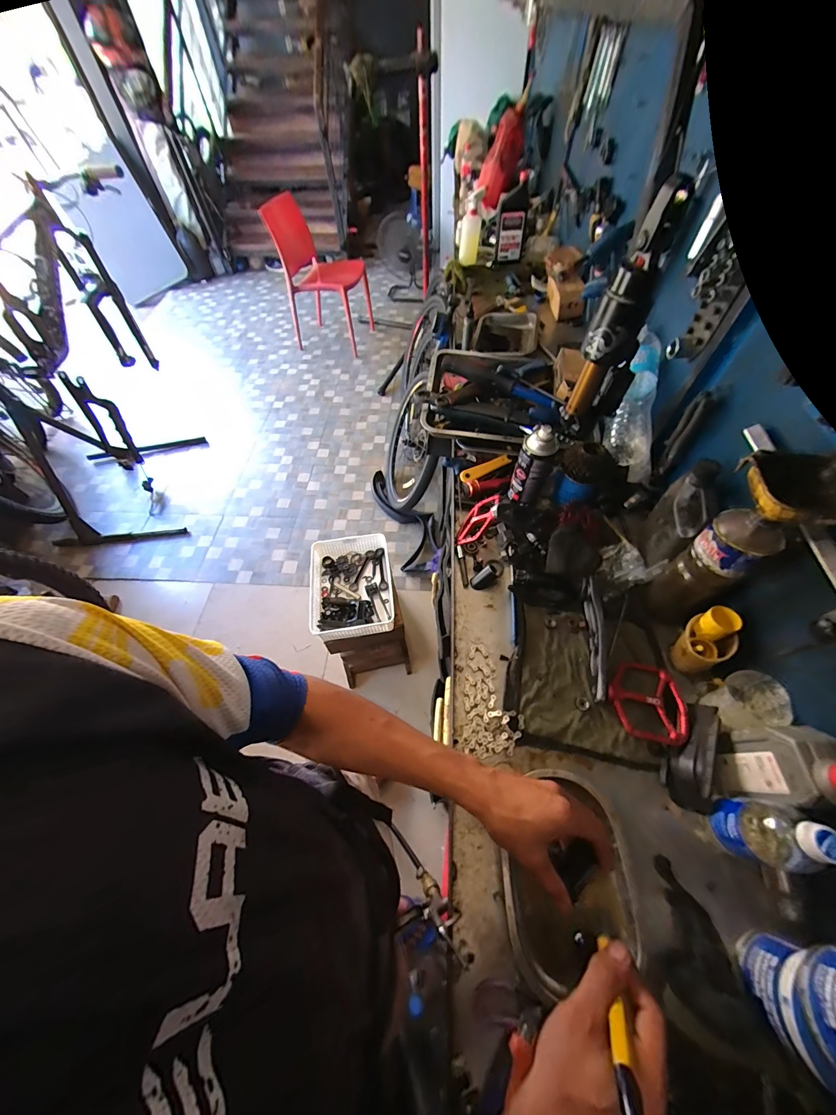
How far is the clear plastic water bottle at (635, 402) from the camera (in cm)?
75.4
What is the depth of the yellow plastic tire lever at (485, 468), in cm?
78.5
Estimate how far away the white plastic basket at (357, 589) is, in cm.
115.6
